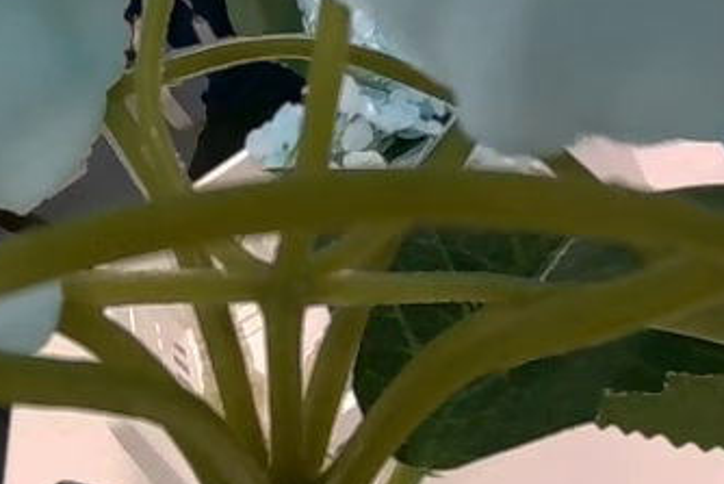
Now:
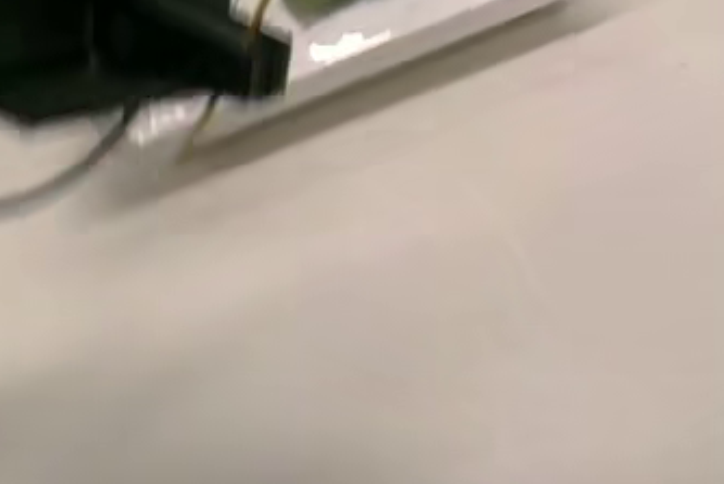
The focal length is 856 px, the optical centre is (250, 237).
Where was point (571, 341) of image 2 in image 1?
out of view
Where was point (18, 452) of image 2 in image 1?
out of view
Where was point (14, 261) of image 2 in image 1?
out of view
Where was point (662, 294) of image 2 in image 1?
out of view
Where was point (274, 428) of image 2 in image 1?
out of view
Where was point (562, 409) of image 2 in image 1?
out of view
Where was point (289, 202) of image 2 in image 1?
out of view
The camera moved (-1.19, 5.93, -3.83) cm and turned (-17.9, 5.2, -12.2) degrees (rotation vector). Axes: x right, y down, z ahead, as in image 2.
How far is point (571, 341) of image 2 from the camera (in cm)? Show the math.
In image 1: out of view, so can't triangulate
Depth by eye ≈ 43.7 cm
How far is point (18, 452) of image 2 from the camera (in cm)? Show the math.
In image 1: out of view, so can't triangulate
Depth by eye ≈ 51.5 cm
